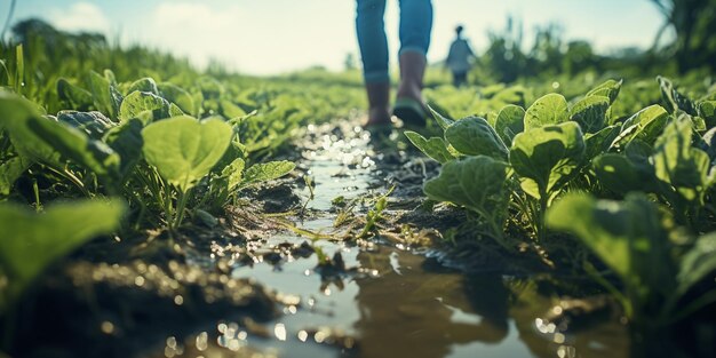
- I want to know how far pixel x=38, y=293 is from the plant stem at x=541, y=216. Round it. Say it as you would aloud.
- Sixty-six centimetres
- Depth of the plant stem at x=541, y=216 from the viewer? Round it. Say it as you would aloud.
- One hundred two centimetres
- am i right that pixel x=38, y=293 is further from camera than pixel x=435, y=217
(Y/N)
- N
